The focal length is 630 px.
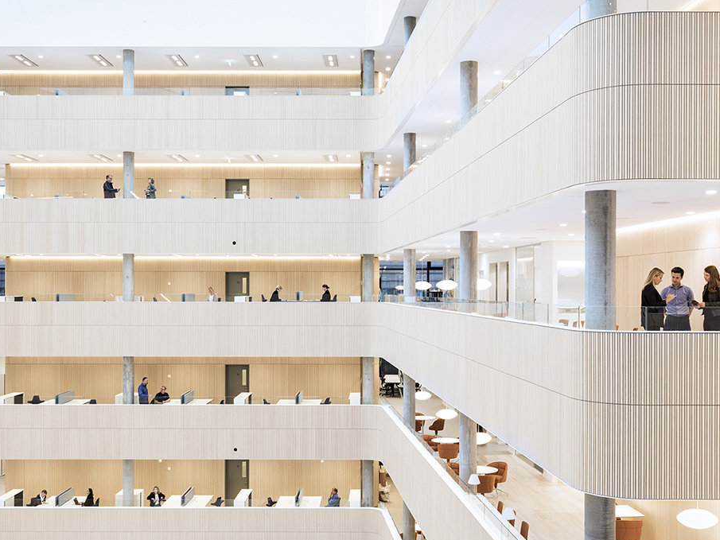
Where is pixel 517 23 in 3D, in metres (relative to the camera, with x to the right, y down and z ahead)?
(2.79, -4.37, 11.06)

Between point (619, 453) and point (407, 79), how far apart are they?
475 inches

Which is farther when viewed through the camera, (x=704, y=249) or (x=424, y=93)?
(x=424, y=93)

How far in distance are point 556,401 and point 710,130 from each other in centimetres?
364

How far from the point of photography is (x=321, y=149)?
70.3 feet

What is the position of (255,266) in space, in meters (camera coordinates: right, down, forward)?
(-3.99, -0.12, 24.08)

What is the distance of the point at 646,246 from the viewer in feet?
43.2

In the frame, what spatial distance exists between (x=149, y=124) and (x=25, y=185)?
636 centimetres

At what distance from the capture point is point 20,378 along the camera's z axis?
2371cm

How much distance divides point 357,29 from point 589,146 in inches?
602

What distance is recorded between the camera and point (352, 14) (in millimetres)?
20926

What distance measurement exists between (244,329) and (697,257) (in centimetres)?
1422

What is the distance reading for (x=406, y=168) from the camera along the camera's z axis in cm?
1762

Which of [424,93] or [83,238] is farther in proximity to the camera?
[83,238]

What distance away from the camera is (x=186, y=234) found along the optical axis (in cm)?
2116

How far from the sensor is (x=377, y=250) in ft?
68.8

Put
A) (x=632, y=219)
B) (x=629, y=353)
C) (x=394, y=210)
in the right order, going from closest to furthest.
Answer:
(x=629, y=353)
(x=632, y=219)
(x=394, y=210)

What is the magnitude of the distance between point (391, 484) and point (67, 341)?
505 inches

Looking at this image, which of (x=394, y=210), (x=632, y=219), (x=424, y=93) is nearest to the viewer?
(x=632, y=219)

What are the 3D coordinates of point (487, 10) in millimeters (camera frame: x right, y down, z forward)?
(2141, -4362, 10508)

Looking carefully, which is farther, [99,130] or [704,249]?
[99,130]

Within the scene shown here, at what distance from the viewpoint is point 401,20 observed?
1931 centimetres

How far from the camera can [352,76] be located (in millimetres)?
23414
